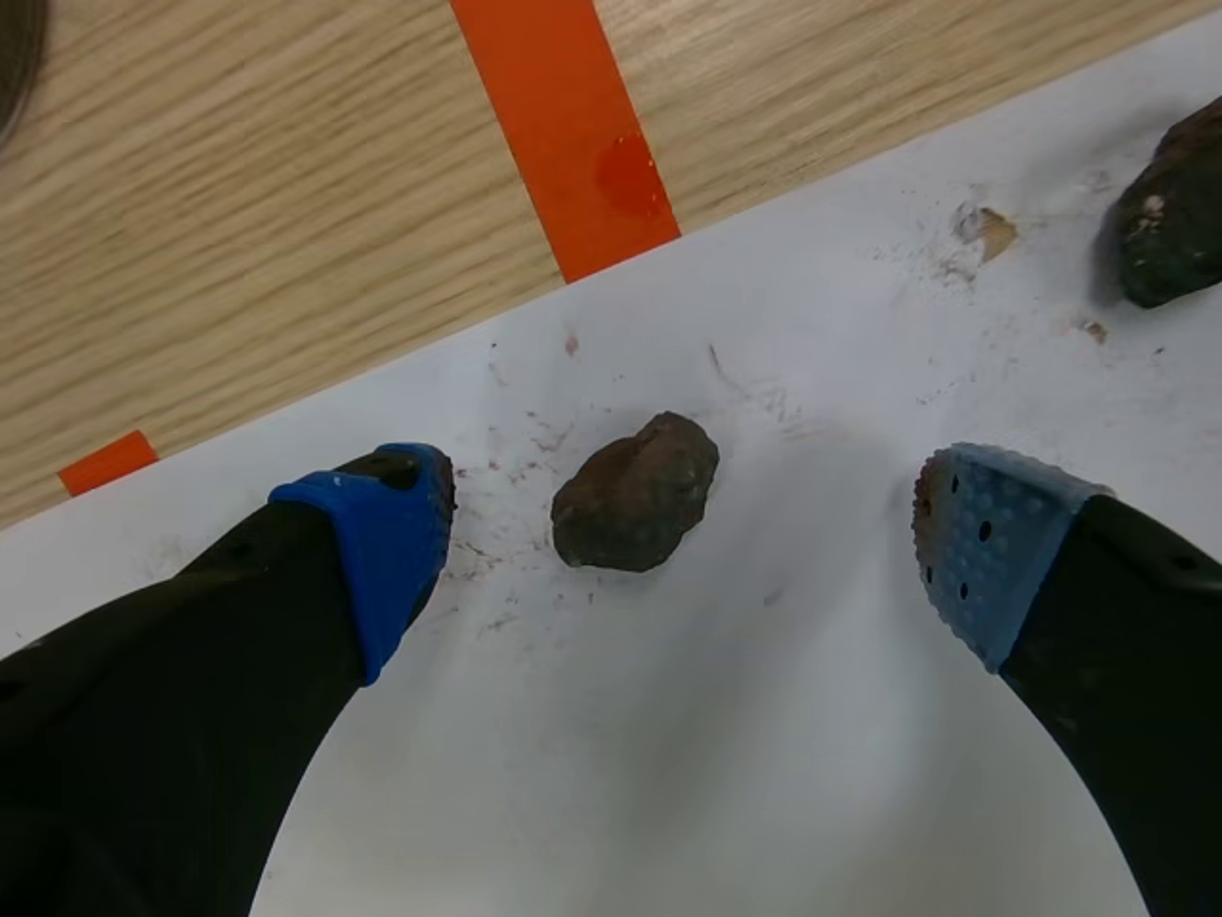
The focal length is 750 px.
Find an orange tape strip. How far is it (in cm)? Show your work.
Position in the image: (564, 125)
Opposite edges: (508, 143), (626, 95)
Size in the image = sqrt((626 - 508)^2 + (143 - 95)^2) = 127 px
Real size: about 2.0 cm
Distance from the camera = focal length * real size / size in the image = 750 * 2.0 / 127 = 11.8 cm
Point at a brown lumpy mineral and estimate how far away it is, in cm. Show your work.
Position in the image: (634, 493)
Opposite edges: (571, 565), (705, 431)
Size in the image = sqrt((705 - 571)^2 + (565 - 431)^2) = 190 px
Real size: about 3.0 cm
Distance from the camera = focal length * real size / size in the image = 750 * 3.0 / 190 = 11.8 cm
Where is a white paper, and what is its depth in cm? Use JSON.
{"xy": [764, 767], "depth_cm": 14.2}
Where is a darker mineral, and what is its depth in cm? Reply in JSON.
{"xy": [1169, 182], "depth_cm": 10.1}
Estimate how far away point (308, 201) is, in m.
0.123
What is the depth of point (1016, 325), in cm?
11.9
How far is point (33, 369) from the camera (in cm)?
13.5
